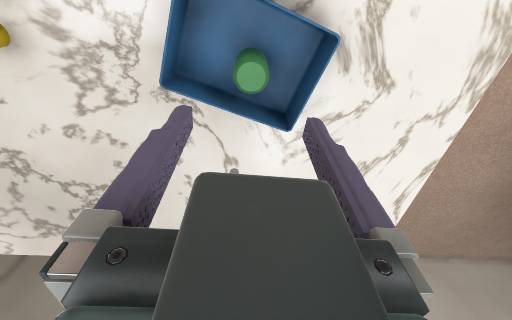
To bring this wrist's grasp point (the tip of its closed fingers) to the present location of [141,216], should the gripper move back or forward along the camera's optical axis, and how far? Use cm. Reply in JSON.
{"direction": "back", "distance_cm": 8.2}

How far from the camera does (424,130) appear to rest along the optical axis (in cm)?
39.0

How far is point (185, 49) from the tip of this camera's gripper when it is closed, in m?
0.205

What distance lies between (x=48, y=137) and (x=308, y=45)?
1.447ft

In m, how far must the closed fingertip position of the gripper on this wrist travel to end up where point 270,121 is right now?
0.158

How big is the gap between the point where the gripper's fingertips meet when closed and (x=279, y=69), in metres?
0.190

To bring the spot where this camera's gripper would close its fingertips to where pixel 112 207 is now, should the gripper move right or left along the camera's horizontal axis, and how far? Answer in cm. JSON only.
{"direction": "left", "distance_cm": 4.5}

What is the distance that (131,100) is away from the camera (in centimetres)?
35.0

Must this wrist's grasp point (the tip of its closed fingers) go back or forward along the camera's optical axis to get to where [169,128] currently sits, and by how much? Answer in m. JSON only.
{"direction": "back", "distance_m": 0.039}

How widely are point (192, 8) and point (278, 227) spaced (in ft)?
1.052

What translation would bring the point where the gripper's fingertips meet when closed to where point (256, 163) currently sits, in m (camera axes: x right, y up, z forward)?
(0.006, -0.034, 0.258)

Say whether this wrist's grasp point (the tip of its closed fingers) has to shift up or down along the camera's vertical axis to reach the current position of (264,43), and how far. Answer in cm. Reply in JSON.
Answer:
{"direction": "up", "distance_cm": 12.7}

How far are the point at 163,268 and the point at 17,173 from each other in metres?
0.565

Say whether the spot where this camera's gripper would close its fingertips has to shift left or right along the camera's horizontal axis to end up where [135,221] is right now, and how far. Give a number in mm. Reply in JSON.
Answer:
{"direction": "left", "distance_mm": 37}

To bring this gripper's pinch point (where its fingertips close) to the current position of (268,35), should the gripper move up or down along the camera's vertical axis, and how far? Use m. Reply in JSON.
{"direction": "up", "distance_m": 0.135}

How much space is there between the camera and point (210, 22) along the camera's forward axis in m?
0.289

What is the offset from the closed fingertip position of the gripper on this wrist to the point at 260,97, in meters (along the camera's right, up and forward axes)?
(0.011, 0.067, 0.180)

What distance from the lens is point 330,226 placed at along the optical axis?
41mm

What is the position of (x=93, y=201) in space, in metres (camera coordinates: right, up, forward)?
(-0.336, -0.086, 0.474)

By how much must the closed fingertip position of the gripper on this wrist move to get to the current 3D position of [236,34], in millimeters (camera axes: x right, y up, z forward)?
(-21, 135, 131)
